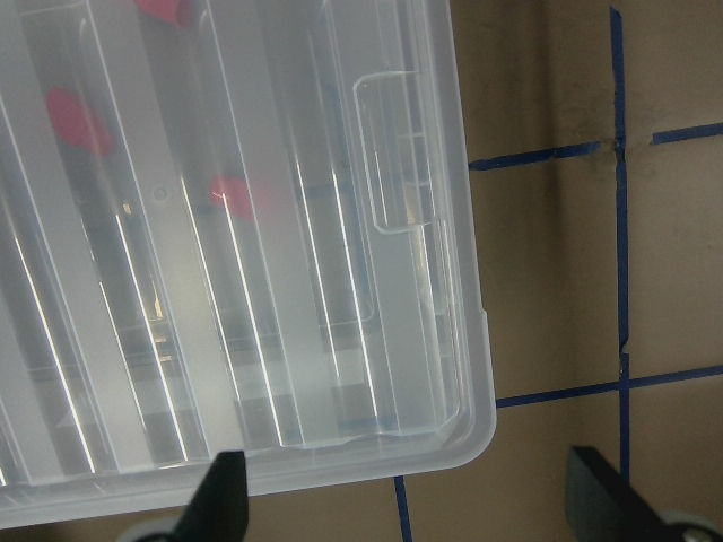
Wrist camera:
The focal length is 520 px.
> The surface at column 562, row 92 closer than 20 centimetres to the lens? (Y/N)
N
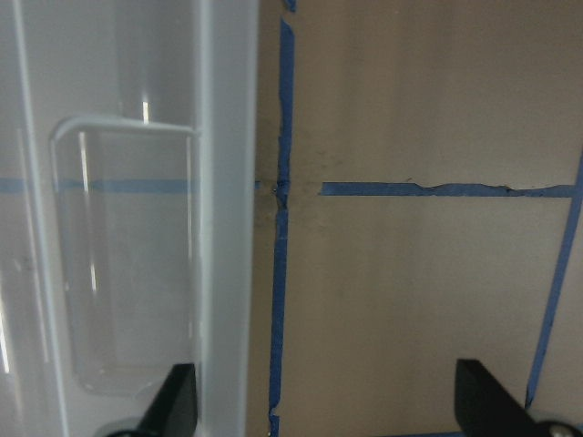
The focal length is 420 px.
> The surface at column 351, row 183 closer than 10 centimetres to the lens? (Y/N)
N
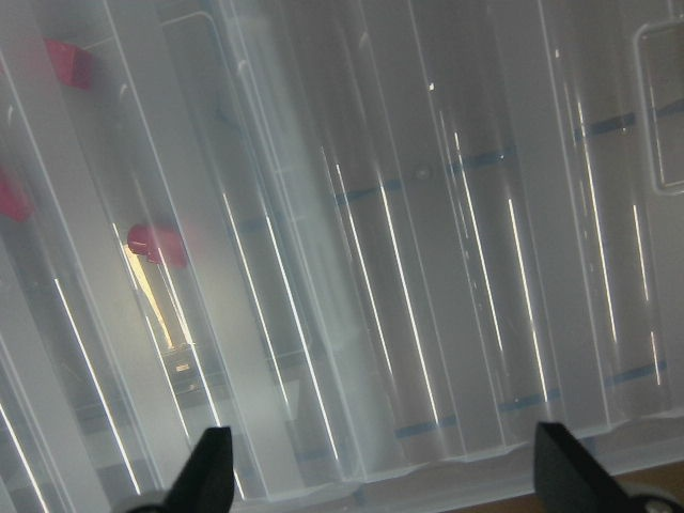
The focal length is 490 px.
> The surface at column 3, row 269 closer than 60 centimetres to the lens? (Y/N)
Y
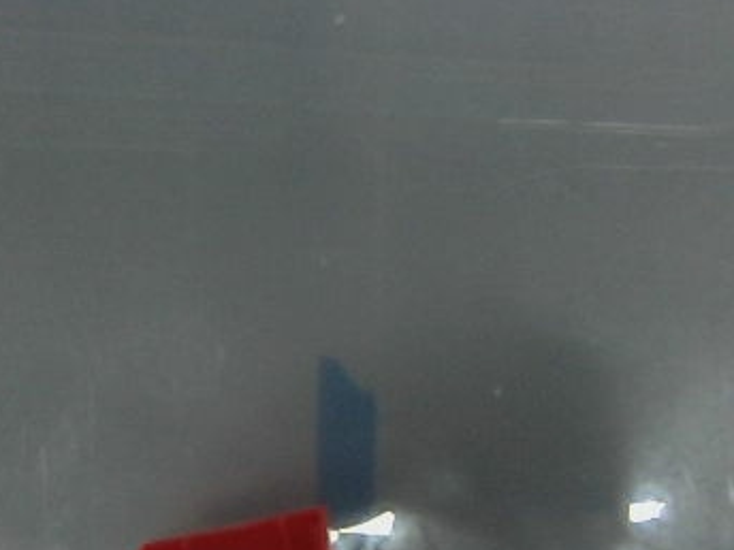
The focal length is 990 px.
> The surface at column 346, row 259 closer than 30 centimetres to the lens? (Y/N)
Y
